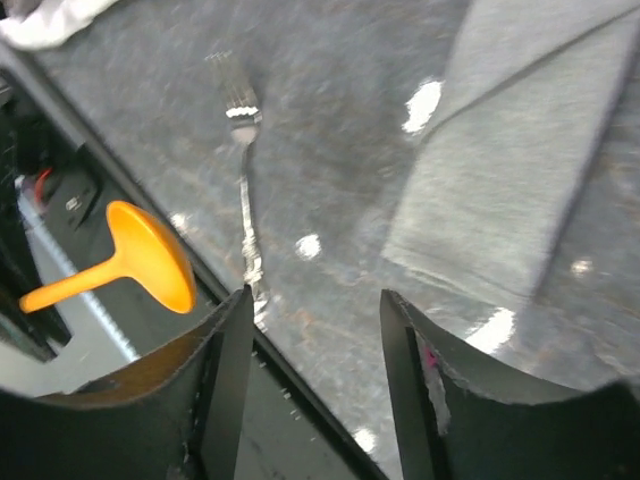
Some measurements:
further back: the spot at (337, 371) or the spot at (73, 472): spot at (337, 371)
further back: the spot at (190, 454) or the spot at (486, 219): spot at (486, 219)
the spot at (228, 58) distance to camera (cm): 34.8
